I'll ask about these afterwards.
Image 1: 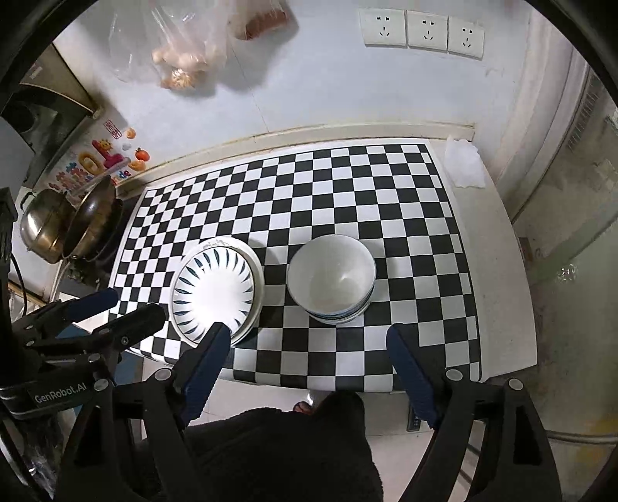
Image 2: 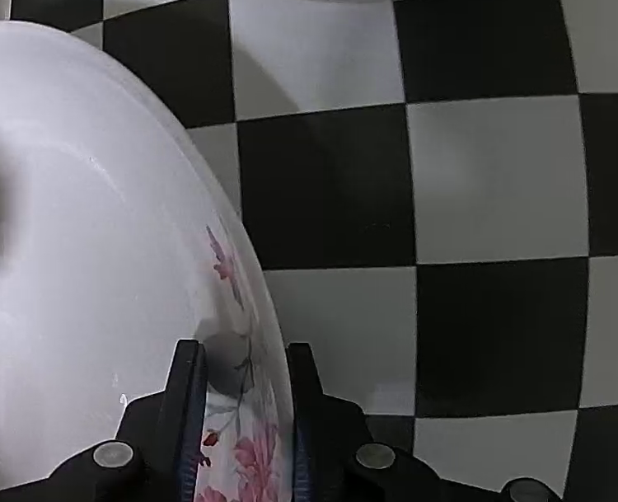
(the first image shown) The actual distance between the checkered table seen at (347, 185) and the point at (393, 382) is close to 15.1 inches.
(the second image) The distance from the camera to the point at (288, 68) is 4.9 inches.
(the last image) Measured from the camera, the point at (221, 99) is 5.1 inches away.
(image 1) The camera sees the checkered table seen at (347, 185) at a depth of 18.7 inches.
